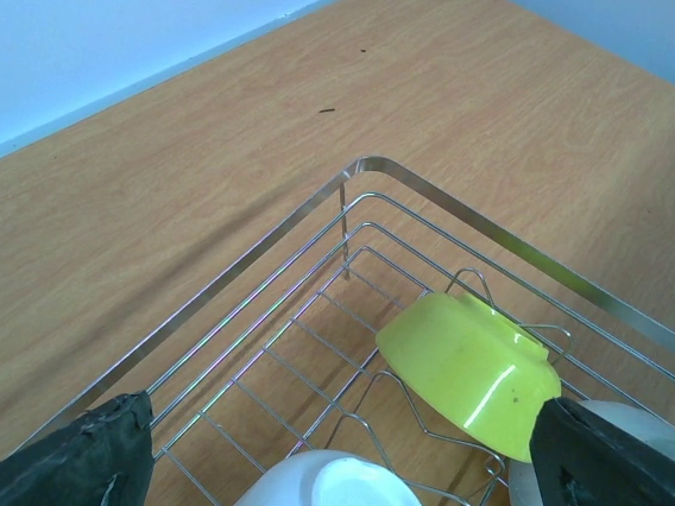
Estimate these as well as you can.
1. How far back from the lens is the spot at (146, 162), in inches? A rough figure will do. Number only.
18
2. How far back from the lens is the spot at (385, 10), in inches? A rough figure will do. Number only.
25
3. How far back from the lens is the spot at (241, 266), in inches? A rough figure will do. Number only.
11
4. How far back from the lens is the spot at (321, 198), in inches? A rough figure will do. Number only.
12
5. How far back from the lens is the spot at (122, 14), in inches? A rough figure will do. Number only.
19
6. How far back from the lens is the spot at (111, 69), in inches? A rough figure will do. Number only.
20
